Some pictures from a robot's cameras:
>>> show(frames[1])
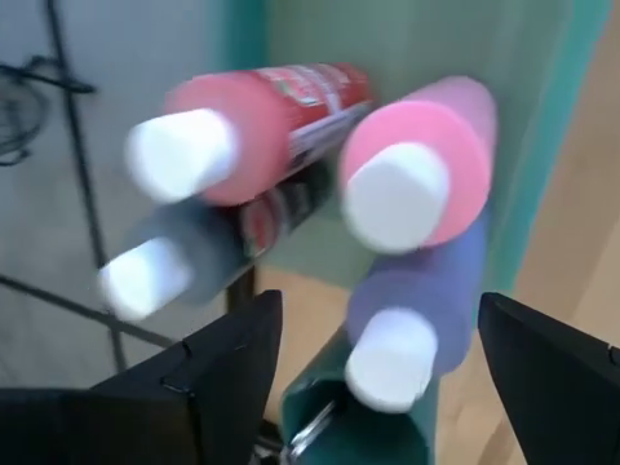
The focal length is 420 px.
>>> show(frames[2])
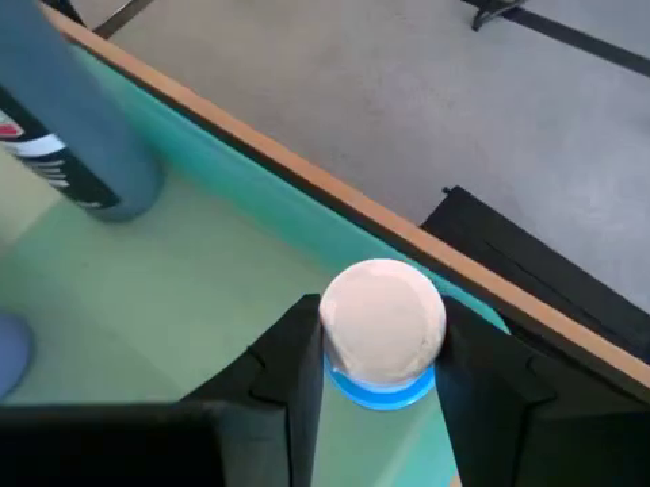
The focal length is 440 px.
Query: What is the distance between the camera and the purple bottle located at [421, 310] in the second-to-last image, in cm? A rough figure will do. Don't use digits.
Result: Fifteen centimetres
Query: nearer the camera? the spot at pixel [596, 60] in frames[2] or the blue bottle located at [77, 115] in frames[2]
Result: The blue bottle located at [77, 115] in frames[2]
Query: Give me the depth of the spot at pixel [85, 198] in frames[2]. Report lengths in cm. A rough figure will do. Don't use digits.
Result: Twenty-two centimetres
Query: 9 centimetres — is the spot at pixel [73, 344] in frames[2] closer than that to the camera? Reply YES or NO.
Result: NO
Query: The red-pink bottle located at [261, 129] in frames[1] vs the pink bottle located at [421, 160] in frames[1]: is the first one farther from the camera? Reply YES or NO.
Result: YES
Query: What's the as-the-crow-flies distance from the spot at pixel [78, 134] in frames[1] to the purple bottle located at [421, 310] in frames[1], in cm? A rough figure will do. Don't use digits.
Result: One hundred seventy-six centimetres
